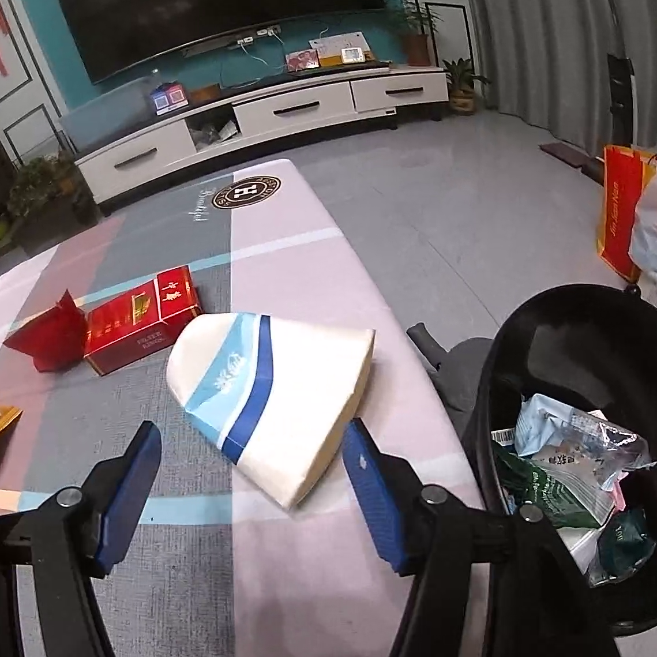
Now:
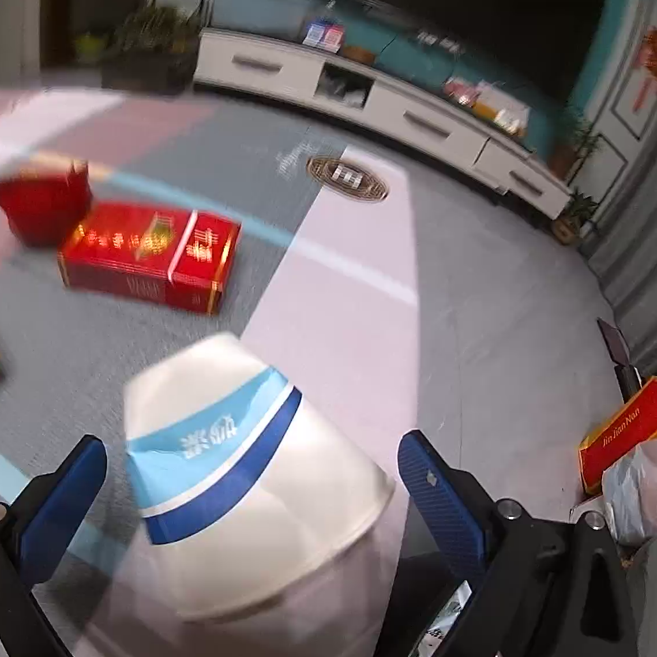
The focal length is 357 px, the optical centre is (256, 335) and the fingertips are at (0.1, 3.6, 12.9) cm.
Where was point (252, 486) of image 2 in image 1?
[271, 380]
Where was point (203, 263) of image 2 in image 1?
[177, 299]
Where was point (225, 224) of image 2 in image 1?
[176, 270]
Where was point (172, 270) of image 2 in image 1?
[160, 316]
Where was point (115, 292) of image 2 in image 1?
[136, 358]
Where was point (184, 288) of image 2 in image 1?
[175, 320]
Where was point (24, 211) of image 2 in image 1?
[43, 344]
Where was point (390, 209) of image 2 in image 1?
[288, 189]
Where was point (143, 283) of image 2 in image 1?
[149, 337]
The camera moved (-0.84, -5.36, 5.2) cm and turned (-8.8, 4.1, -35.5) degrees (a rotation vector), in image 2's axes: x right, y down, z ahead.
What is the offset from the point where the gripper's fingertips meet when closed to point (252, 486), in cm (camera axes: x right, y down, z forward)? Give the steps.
Match in image 1: (271, 380)
Lens distortion: small
Without the rotation = (271, 380) rotated by (8.8, -4.1, 35.5) degrees = (235, 321)
Shift in y = 321 - 486 = -165 px
Pixels from centre = 321 - 335 = -14 px
Depth = (focal length * move down - pixels from centre * move ahead) / shift = (357 * (-5.36) - (-14) * 5.2) / (-165) = (-1913.52 - (-72.8)) / (-165) = -1840.72 / (-165) = 11.2 cm
Right of the camera ~ -0.1 cm
Down from the camera ~ 5.1 cm
From the fingertips = (right, down, depth) - fingertips = (-0.1, 5.1, 11.2) - (0.1, 3.6, 12.9) = (-0.2, 1.5, -1.7) cm
Between the fingers? yes
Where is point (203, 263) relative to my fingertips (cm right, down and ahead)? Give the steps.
Match in image 1: (177, 299)
Lens distortion: small
Without the rotation = (177, 299) rotated by (8.8, -4.1, 35.5) degrees = (203, 195)
Shift in y = 195 - 263 = -68 px
Pixels from centre = 195 - 335 = -140 px
Depth = (focal length * move down - pixels from centre * move ahead) / shift = (357 * (-5.36) - (-140) * 5.2) / (-68) = (-1913.52 - (-728)) / (-68) = -1185.52 / (-68) = 17.4 cm
Right of the camera = (x - centre x) * depth / focal length = (203 - 256) * 17.4 / 357 = -2.6 cm
Down from the camera = (y - centre y) * depth / focal length = (263 - 335) * 17.4 / 357 = -3.5 cm
From the fingertips = (right, down, depth) - fingertips = (-2.6, -3.5, 17.4) - (0.1, 3.6, 12.9) = (-2.7, -7.1, 4.5) cm
Between the fingers? no
